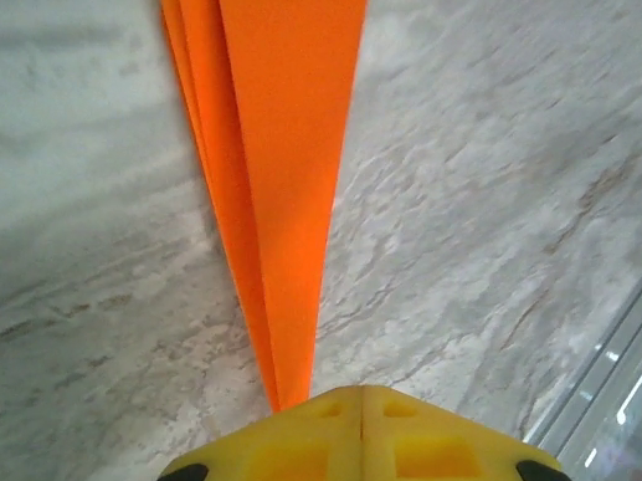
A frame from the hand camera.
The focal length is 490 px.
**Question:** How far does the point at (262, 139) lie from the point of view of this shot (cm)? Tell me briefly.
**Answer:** From the lens, the point at (262, 139) is about 9.0 centimeters away.

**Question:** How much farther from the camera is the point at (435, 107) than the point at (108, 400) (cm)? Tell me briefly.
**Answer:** The extra depth of the point at (435, 107) over the point at (108, 400) is 3.2 centimeters.

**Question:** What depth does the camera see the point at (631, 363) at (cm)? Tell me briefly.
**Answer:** The point at (631, 363) sits 28.4 centimeters from the camera.

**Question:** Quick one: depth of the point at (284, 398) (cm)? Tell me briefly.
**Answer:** The distance between the lens and the point at (284, 398) is 11.0 centimeters.

